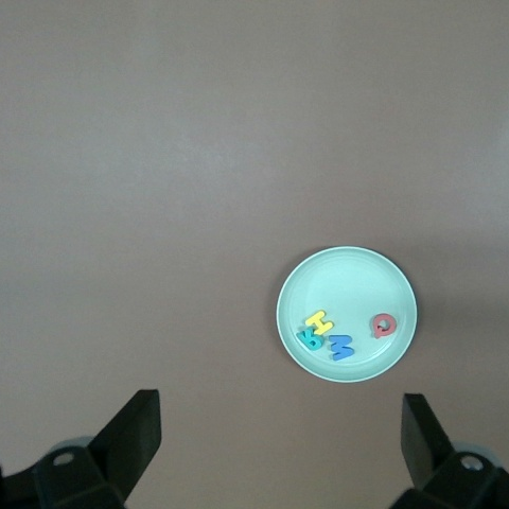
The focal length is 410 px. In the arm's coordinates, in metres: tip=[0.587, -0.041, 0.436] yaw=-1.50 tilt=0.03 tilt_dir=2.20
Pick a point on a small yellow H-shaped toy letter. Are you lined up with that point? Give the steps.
Small yellow H-shaped toy letter: pixel (315, 320)
Spot straight below the gripper: (308, 271)
Error right in the picture ≈ 0.009 m
Error up in the picture ≈ -0.074 m
Picture right, in the arm's axes = (cos(yaw), sin(yaw)) = (cos(-1.50), sin(-1.50)) = (0.071, -0.997)
Picture up, in the arm's axes = (-sin(yaw), cos(yaw)) = (0.997, 0.071)
Move = error right * picture right + error up * picture up = 0.009 * (0.071, -0.997) + (-0.074) * (0.997, 0.071) = (-0.073, -0.014) m
New position = tip + move = (0.587, -0.041) + (-0.073, -0.014) = (0.514, -0.055) m
Length of the move = sqrt((-0.073)^2 + (-0.014)^2) = 0.074 m
Lined up (within 0.02 m)? 0.074 >= 0.02, so no
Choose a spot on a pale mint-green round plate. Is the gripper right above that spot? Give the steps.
Pale mint-green round plate: pixel (350, 283)
Spot straight below the gripper: (308, 271)
Error right in the picture ≈ 0.061 m
Error up in the picture ≈ -0.020 m
Picture right, in the arm's axes = (cos(yaw), sin(yaw)) = (cos(-1.50), sin(-1.50)) = (0.071, -0.997)
Picture up, in the arm's axes = (-sin(yaw), cos(yaw)) = (0.997, 0.071)
Move = error right * picture right + error up * picture up = 0.061 * (0.071, -0.997) + (-0.020) * (0.997, 0.071) = (-0.016, -0.062) m
New position = tip + move = (0.587, -0.041) + (-0.016, -0.062) = (0.571, -0.103) m
Length of the move = sqrt((-0.016)^2 + (-0.062)^2) = 0.064 m
Lined up (within 0.02 m)? 0.064 >= 0.02, so no
